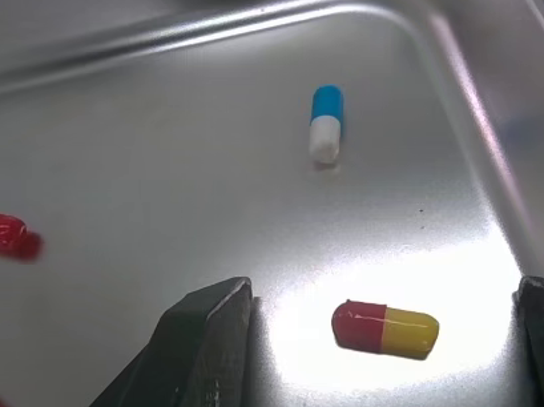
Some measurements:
Input: If someone accidentally deleted half the image and the red-yellow capsule at x=365, y=326 vanished, which half went, right or left?
Output: Right.
Input: If a loop walks image rows from top to bottom, which of the blue-white capsule at x=327, y=107 or the red-yellow capsule at x=365, y=326 does it hit last?
Output: The red-yellow capsule.
Input: In normalised coordinates running from -1 at the right edge to +1 at the left edge, is the red-yellow capsule at x=365, y=326's horizontal coordinate negative or positive?
Output: Negative.
